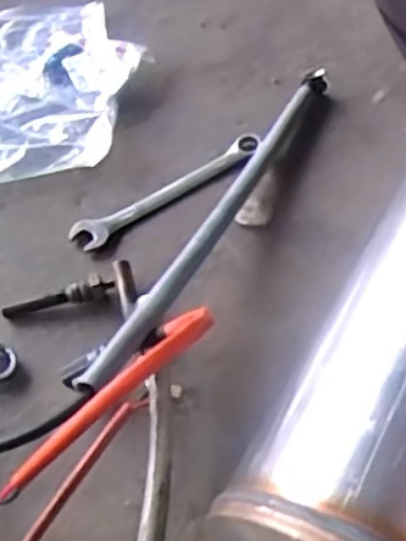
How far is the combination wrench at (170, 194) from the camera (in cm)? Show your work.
Edges: (71, 243), (257, 146)
Real size across the view ~ 18.2 cm
Size in the image = sqrt((257 - 71)**2 + (243 - 146)**2) = 210 px
Focal length ~ 780 px
Distance from the camera = focal length * real size / size in the image = 780 * 18.2 / 210 = 67.6 cm
